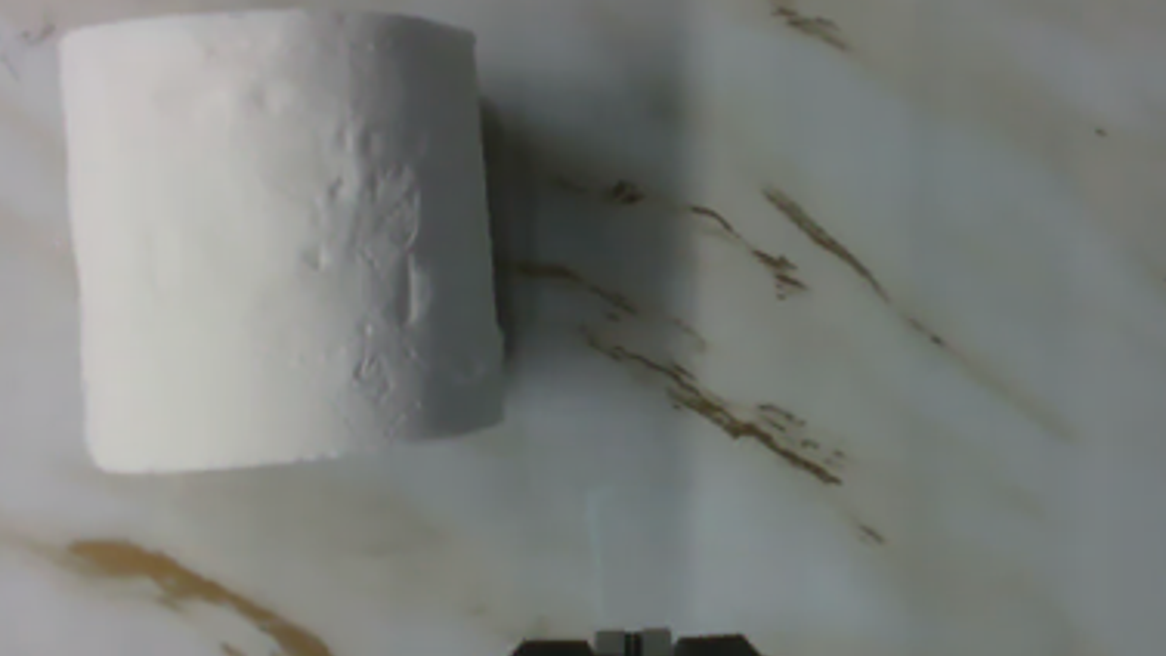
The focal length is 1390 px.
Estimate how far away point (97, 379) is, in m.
0.342
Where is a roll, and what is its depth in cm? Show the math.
Location: (273, 143)
Edge pixels: (265, 13), (299, 460)
Apparent size = √((299 − 265)² + (460 − 13)²) = 448 px
True size ≈ 10.4 cm
Depth = focal length × true size ÷ apparent size = 1390 × 10.4 ÷ 448 = 32.3 cm
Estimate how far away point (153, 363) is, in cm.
32.9
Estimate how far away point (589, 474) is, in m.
0.425
